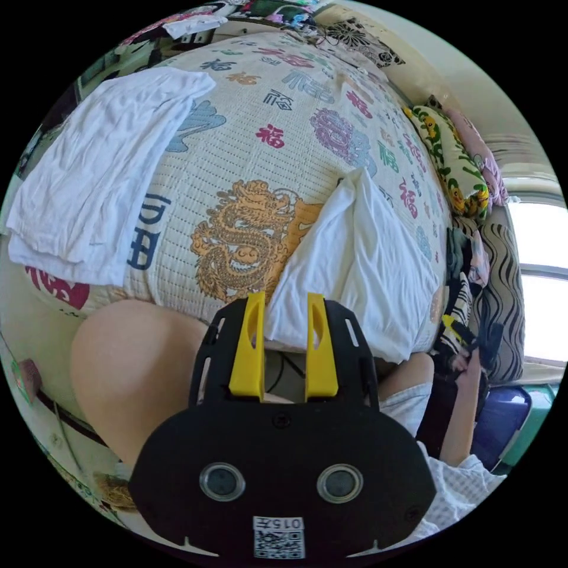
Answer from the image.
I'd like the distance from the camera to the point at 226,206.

~6.9 in.

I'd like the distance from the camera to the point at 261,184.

~7.6 in.

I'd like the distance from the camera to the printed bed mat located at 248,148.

~7.0 in.

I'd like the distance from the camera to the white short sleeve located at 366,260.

~11.0 in.

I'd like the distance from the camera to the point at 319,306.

~4.1 in.

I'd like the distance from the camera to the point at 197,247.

~6.6 in.

